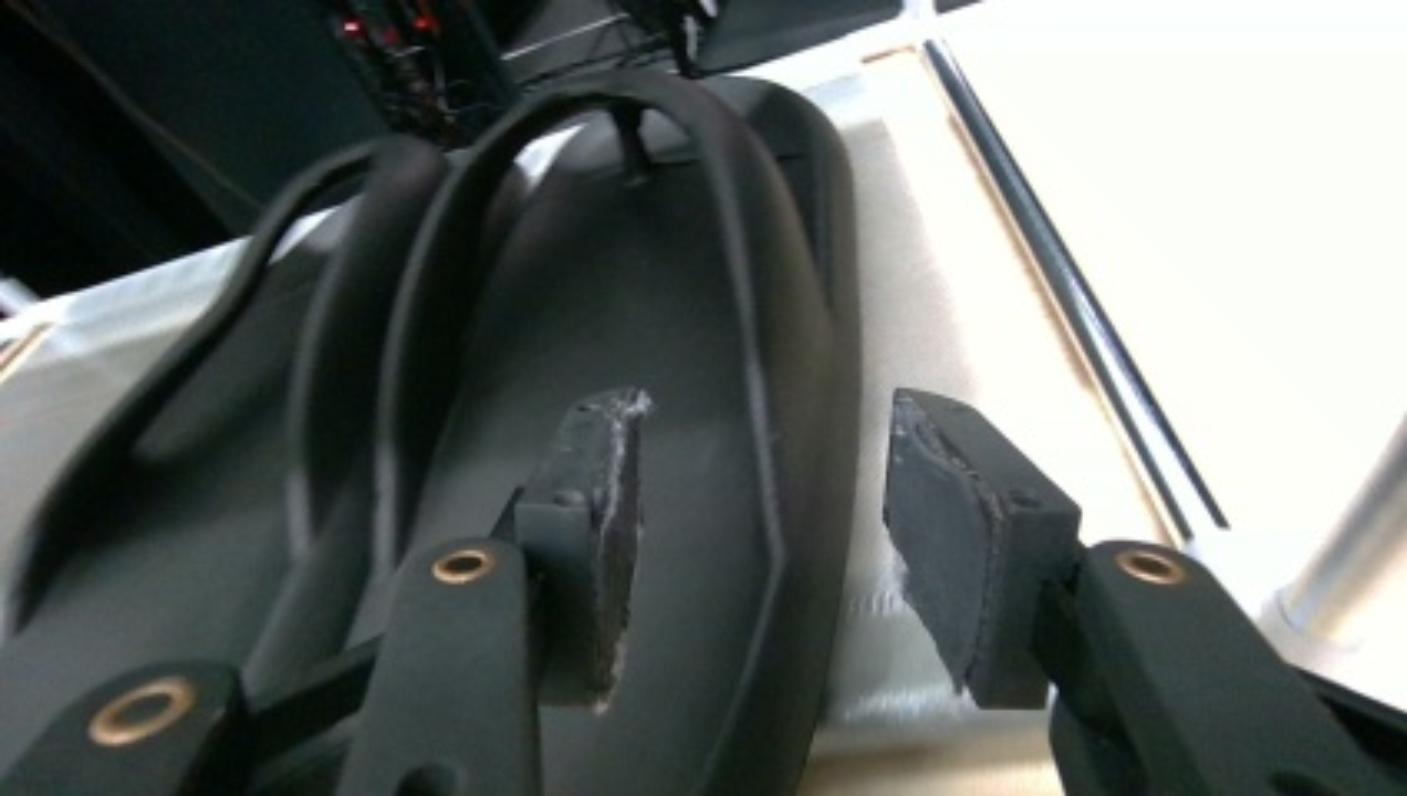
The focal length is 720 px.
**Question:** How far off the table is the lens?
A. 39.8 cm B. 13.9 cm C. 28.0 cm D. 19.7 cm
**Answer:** B. 13.9 cm

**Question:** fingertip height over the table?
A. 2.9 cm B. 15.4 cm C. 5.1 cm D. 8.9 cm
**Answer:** C. 5.1 cm

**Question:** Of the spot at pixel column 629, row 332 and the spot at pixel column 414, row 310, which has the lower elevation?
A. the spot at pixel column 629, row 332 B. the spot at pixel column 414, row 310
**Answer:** A. the spot at pixel column 629, row 332

